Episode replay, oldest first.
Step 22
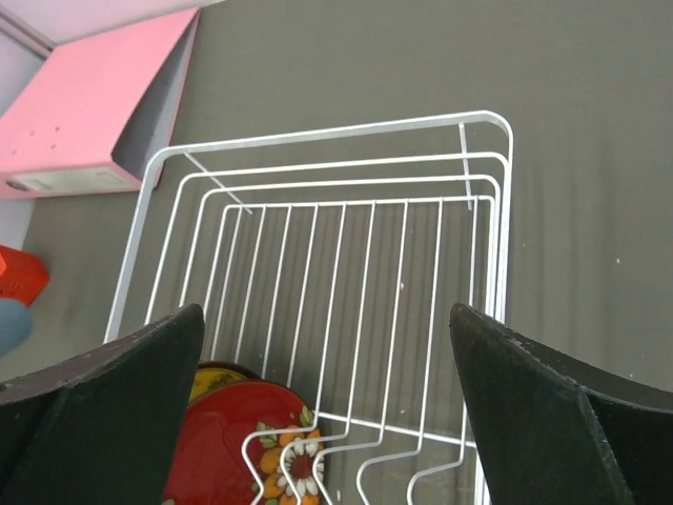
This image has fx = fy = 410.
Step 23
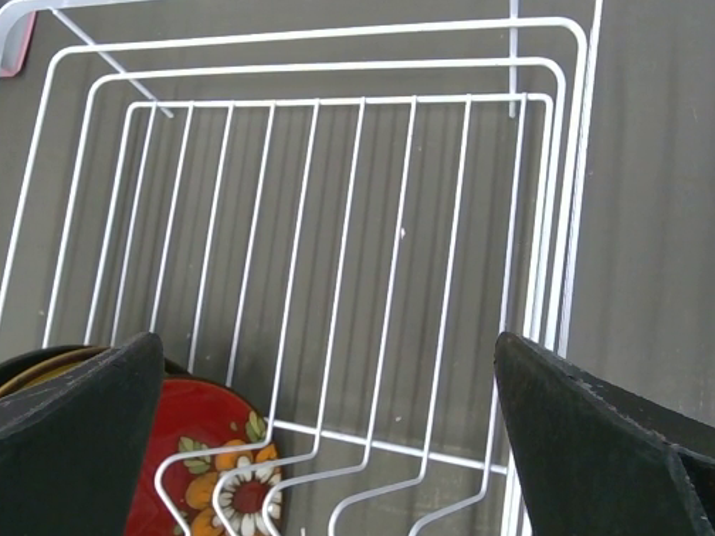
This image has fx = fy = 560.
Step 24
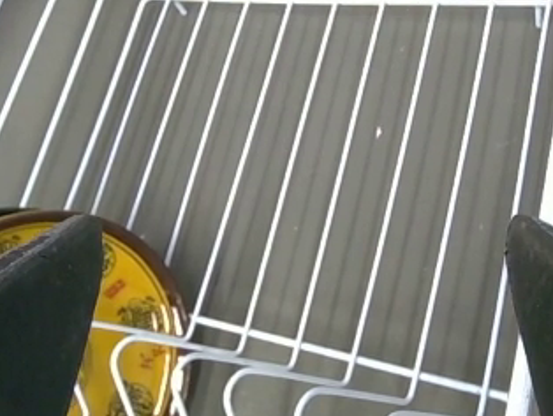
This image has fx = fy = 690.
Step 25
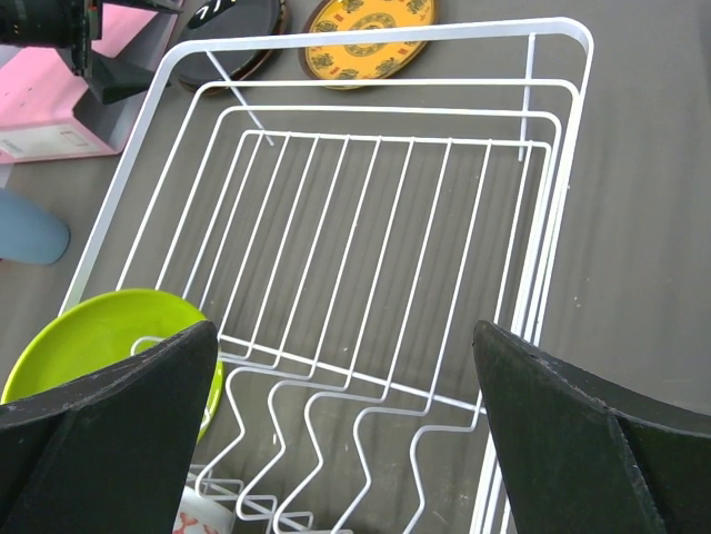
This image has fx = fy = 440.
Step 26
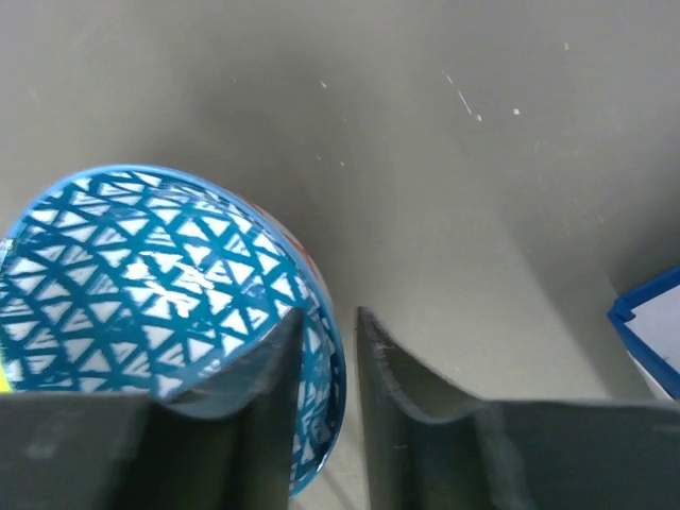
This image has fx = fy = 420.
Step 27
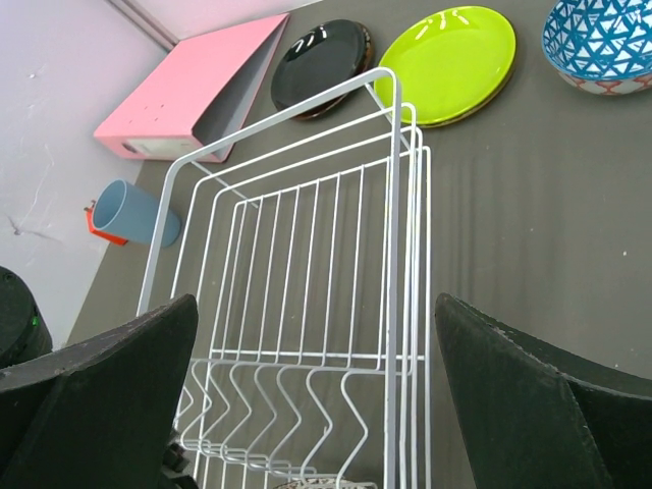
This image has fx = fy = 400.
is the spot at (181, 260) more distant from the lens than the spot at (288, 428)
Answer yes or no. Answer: yes
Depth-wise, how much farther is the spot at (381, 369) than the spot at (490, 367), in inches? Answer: about 10.4 inches
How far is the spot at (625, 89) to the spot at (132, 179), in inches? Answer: about 32.5 inches
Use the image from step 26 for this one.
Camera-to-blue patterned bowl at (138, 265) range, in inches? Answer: about 5.8 inches
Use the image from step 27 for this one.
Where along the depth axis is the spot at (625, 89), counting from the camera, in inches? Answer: about 12.0 inches
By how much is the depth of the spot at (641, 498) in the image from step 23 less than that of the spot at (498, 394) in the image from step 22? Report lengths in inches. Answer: 1.0 inches
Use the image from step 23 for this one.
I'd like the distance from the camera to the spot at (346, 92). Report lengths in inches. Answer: about 13.9 inches
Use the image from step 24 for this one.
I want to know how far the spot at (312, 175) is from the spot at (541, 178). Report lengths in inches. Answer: about 4.9 inches
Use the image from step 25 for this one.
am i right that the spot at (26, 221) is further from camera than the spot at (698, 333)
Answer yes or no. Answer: yes
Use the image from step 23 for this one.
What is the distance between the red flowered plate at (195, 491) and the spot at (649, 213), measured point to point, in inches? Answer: about 11.1 inches
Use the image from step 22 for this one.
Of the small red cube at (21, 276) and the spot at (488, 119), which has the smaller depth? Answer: the spot at (488, 119)
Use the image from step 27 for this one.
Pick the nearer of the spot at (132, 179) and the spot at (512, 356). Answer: the spot at (512, 356)
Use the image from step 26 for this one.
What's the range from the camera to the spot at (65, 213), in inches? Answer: about 4.7 inches
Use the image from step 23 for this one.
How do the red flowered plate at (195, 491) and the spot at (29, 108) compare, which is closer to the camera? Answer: the red flowered plate at (195, 491)
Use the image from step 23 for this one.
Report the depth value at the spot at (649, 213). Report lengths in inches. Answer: about 11.5 inches
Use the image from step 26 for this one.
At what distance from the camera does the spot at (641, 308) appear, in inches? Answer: about 5.1 inches
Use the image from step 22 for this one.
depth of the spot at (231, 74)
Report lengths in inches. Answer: about 20.9 inches
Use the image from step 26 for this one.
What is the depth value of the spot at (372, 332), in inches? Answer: about 4.5 inches
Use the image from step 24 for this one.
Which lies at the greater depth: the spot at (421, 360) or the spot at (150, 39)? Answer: the spot at (150, 39)
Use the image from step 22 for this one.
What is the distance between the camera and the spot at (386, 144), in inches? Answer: about 16.4 inches
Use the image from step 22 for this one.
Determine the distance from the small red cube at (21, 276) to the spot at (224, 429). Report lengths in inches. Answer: about 16.7 inches
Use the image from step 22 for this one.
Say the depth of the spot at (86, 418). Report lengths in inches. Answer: about 3.1 inches
